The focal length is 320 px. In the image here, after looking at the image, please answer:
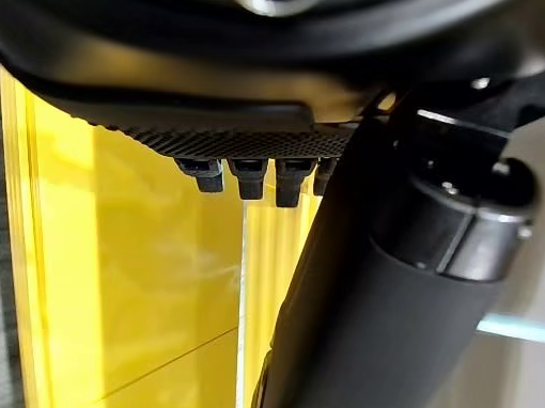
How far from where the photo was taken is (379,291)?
0.204 ft

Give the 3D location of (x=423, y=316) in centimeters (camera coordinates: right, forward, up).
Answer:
(3.0, 6.2, -2.2)

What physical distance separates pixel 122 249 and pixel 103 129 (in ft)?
0.597

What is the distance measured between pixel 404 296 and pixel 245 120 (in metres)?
0.048

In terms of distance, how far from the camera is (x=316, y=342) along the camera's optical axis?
72 mm

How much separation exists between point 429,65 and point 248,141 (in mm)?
50

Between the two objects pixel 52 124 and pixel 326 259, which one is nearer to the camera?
pixel 326 259

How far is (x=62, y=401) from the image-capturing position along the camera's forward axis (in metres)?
0.447

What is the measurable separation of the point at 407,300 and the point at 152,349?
1.994ft

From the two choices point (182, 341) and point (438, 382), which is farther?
point (182, 341)

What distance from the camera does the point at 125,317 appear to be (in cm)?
52.0

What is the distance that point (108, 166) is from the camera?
48.6cm

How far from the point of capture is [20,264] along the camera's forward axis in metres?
0.416

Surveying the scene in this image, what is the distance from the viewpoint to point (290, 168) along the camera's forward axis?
135 mm

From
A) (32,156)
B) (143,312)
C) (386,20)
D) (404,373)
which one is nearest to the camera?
(386,20)

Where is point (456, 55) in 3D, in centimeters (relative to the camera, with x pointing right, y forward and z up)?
(2.8, 5.0, 2.3)

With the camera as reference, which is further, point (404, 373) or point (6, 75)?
point (6, 75)

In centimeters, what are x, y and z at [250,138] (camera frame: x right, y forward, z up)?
(-0.6, 9.0, 1.8)

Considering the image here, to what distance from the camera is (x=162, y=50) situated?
5.3 centimetres

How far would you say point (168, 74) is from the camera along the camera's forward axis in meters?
0.057

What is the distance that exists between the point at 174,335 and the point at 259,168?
0.556 metres

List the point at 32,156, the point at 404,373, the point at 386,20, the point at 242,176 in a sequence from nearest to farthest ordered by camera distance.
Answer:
the point at 386,20
the point at 404,373
the point at 242,176
the point at 32,156

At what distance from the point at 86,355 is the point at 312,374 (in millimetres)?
521
